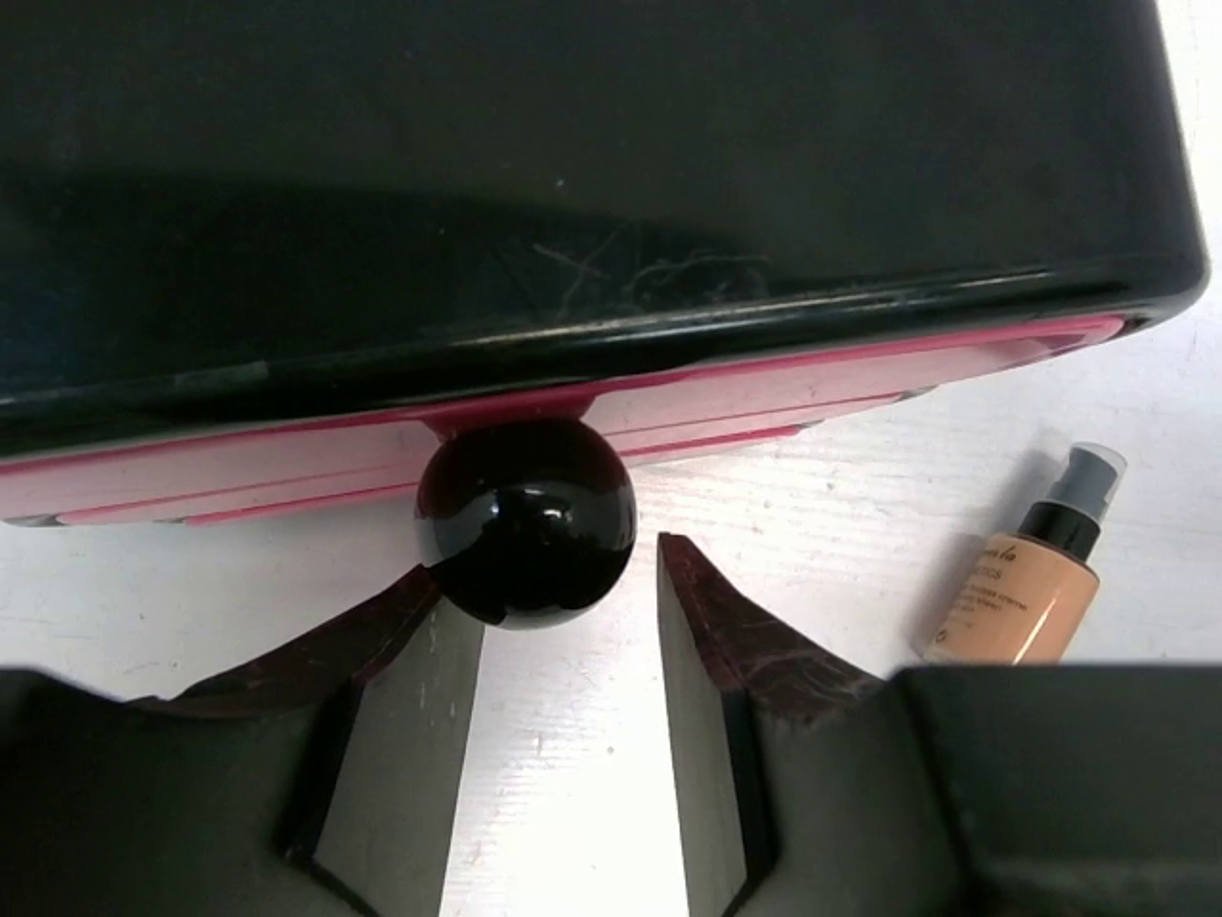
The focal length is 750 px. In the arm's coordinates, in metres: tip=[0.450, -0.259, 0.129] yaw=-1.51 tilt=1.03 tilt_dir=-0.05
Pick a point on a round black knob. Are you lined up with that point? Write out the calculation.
Round black knob: at (524, 505)
Spot straight below the gripper: (569, 550)
Gap right in the picture ≈ -0.013 m
Gap up in the picture ≈ 0.005 m
Picture right, in the arm's axes = (cos(yaw), sin(yaw)) = (cos(-1.51), sin(-1.51)) = (0.061, -0.998)
Picture up, in the arm's axes = (-sin(yaw), cos(yaw)) = (0.998, 0.061)
Move = gap right × picture right + gap up × picture up = -0.013 × (0.061, -0.998) + 0.005 × (0.998, 0.061) = (0.004, 0.013) m
New position = tip + move = (0.450, -0.259) + (0.004, 0.013) = (0.454, -0.246) m
Distance to move = √(0.004² + 0.013²) = 0.014 m
Lined up (within 0.02 m)? 0.014 < 0.02, so yes
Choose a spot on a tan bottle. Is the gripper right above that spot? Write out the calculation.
Tan bottle: at (1020, 606)
Spot straight below the gripper: (569, 550)
Gap right in the picture ≈ 0.157 m
Gap up in the picture ≈ -0.016 m
Picture right, in the arm's axes = (cos(yaw), sin(yaw)) = (cos(-1.51), sin(-1.51)) = (0.061, -0.998)
Picture up, in the arm's axes = (-sin(yaw), cos(yaw)) = (0.998, 0.061)
Move = gap right × picture right + gap up × picture up = 0.157 × (0.061, -0.998) + (-0.016) × (0.998, 0.061) = (-0.006, -0.158) m
New position = tip + move = (0.450, -0.259) + (-0.006, -0.158) = (0.444, -0.417) m
Distance to move = √((-0.006)² + (-0.158)²) = 0.158 m
Lined up (within 0.02 m)? 0.158 ≥ 0.02, so no
